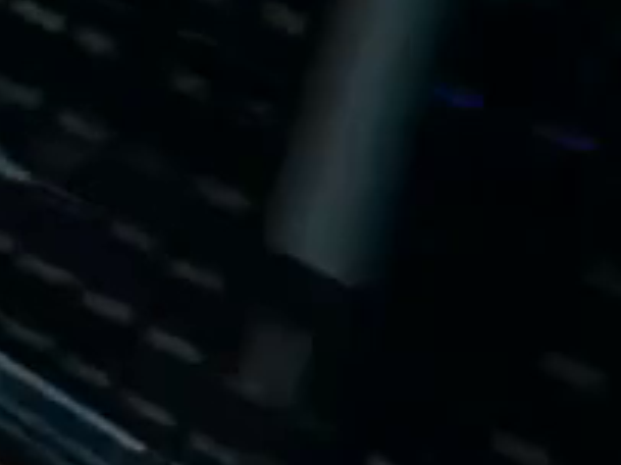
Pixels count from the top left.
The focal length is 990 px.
the spot at pixel column 130, row 209 camera range = 0.38 metres
distance from camera to the spot at pixel column 497, row 457 = 0.35 metres
depth reading for the spot at pixel column 62, row 350 = 0.40 metres
Euclidean the spot at pixel column 130, row 209–the spot at pixel column 194, row 41 = 0.07 metres
the spot at pixel column 386, row 175 distance from lens = 0.28 metres
measured depth of the spot at pixel column 53, row 84 = 0.38 metres
